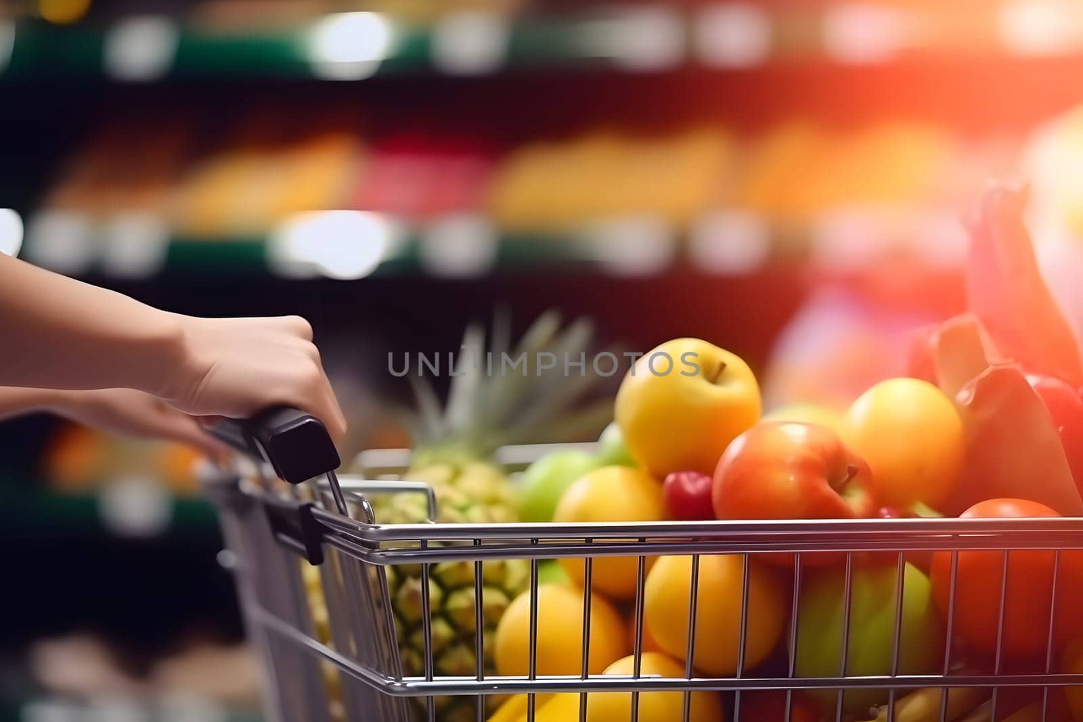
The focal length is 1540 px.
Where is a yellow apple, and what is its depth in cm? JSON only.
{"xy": [686, 406], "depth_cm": 88.7}
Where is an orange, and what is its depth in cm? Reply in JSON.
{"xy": [715, 611], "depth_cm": 80.2}
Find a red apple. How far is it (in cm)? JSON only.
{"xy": [792, 478], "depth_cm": 80.0}
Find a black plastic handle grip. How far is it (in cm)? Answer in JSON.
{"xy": [283, 442], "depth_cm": 70.8}
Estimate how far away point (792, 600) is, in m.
0.797
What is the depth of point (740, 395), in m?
0.895
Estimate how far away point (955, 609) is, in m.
0.805
